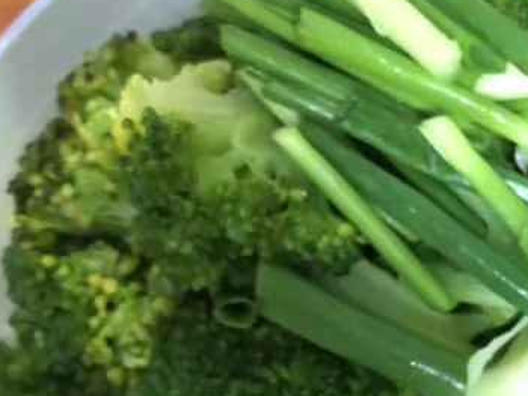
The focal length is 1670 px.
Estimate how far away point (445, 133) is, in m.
0.312
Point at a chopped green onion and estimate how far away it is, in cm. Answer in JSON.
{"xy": [448, 238], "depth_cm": 31.7}
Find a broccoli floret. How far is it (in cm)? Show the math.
Location: (174, 173)
Edges: (53, 122), (358, 246)
Size in the image = √((358 − 53)² + (246 − 122)²) = 329 px
Actual size ≈ 6.3 cm
Distance from the camera = focal length × actual size ÷ size in the image = 1670 × 6.3 ÷ 329 = 32.0 cm
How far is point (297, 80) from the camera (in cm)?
31.9
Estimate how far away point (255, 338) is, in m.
0.320
